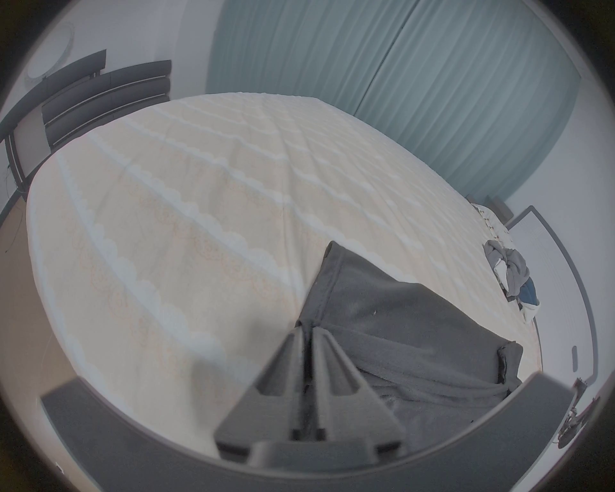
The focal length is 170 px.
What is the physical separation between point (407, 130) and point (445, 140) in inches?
13.22

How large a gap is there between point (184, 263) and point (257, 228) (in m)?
0.07

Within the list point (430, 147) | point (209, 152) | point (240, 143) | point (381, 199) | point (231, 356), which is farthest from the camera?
point (430, 147)

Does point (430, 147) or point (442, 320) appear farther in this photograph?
point (430, 147)

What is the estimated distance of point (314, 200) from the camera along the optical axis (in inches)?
7.98

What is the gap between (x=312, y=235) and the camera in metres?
0.17

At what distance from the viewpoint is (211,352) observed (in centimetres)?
8.2

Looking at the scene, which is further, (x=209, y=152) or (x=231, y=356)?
(x=209, y=152)

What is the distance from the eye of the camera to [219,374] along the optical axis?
7.6 centimetres

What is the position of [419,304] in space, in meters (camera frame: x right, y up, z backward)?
(0.114, -0.059, -0.144)

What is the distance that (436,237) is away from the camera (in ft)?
0.93

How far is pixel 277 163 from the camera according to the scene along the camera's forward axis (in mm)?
218

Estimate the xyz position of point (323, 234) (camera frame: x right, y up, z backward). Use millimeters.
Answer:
(18, 13, -175)

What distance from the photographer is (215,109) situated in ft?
0.97

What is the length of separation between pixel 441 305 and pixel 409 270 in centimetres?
6.0

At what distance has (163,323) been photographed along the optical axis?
7.8 centimetres

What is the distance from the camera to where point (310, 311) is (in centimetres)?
11.6

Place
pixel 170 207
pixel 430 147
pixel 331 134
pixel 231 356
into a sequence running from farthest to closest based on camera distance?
pixel 430 147, pixel 331 134, pixel 170 207, pixel 231 356

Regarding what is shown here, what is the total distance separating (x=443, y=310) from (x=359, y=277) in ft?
0.39

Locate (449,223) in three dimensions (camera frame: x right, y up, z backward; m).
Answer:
(0.402, 0.064, -0.379)

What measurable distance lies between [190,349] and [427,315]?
0.674ft

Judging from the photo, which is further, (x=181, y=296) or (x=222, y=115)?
(x=222, y=115)

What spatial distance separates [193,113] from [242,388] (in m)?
0.46
